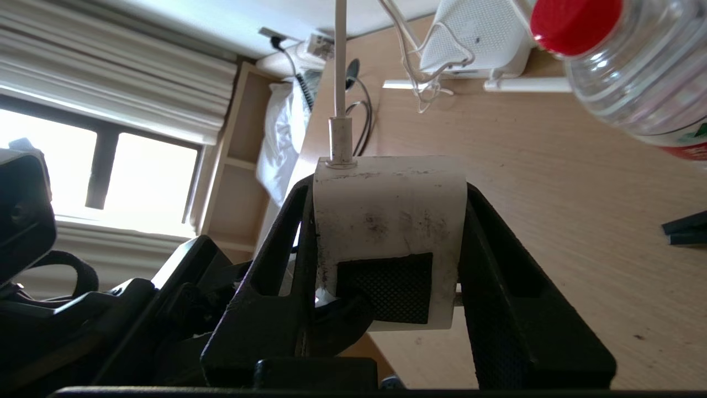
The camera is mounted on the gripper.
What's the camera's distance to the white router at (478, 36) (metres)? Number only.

0.457

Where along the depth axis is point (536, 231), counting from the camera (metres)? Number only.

0.364

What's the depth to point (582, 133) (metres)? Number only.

0.343

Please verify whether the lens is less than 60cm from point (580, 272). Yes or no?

Yes.

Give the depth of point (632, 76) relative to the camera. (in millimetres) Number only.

157

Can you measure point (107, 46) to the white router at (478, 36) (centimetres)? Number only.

178.7

